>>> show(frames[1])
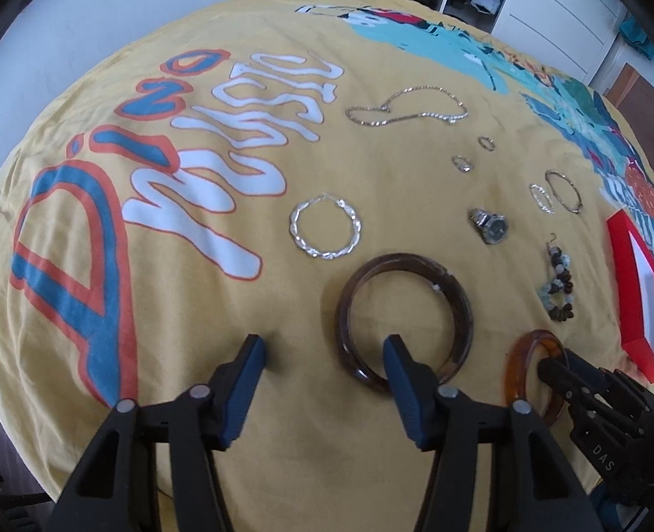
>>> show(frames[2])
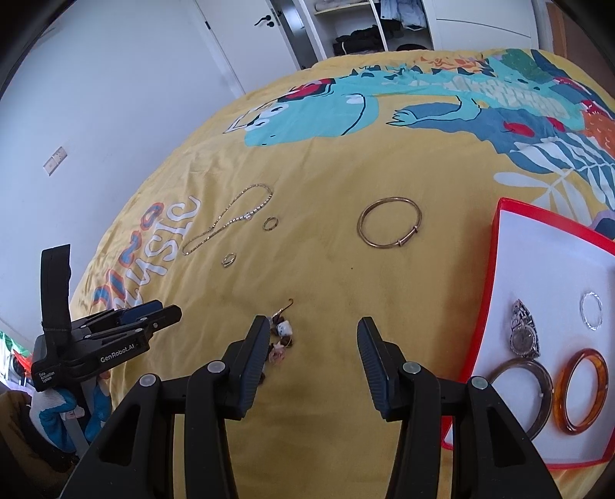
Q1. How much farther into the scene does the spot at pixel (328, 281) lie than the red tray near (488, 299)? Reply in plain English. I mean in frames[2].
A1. by 3.5 inches

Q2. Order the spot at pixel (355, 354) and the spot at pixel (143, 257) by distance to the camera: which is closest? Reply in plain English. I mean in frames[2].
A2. The spot at pixel (355, 354) is the nearer one.

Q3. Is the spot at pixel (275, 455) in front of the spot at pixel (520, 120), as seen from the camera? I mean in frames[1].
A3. yes

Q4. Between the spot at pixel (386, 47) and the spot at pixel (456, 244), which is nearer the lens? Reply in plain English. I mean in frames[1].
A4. The spot at pixel (456, 244) is closer.

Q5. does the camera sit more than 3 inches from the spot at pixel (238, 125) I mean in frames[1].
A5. yes

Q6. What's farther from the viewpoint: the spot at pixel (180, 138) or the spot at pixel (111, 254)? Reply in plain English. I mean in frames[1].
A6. I think the spot at pixel (180, 138).

